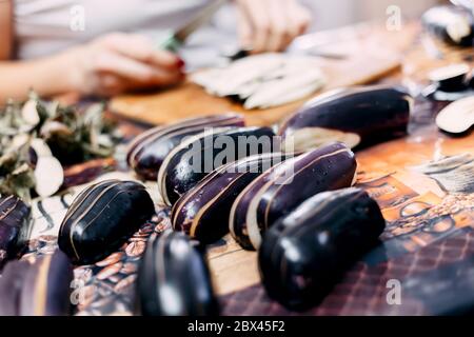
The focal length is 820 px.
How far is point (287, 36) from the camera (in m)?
1.059
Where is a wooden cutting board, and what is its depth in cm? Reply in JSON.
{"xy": [339, 74], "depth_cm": 96.7}
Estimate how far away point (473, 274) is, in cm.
62.1
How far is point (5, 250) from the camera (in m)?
0.686
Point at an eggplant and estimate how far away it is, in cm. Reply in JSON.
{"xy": [349, 118], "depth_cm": 77.4}
